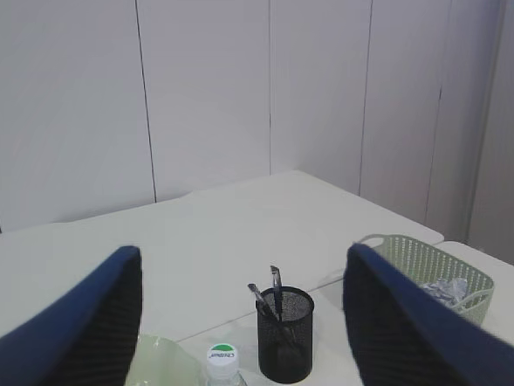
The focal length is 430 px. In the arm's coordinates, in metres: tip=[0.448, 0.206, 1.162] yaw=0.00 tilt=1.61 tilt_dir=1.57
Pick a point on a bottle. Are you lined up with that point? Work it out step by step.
Bottle: pixel (223, 373)
Where the gripper would land if it went straight down: below the picture
Gap right in the picture ≈ -0.016 m
Gap up in the picture ≈ 0.219 m
Picture right, in the arm's axes = (cos(yaw), sin(yaw)) = (cos(0.00), sin(0.00)) = (1.000, 0.000)
Picture up, in the arm's axes = (-sin(yaw), cos(yaw)) = (0.000, 1.000)
Move = gap right * picture right + gap up * picture up = -0.016 * (1.000, 0.000) + 0.219 * (0.000, 1.000) = (-0.016, 0.219) m
Target = tip + move = (0.448, 0.206) + (-0.016, 0.219) = (0.432, 0.425) m
Length of the move = sqrt((-0.016)^2 + 0.219^2) = 0.220 m
Lined up (within 0.02 m)? 0.220 >= 0.02, so no
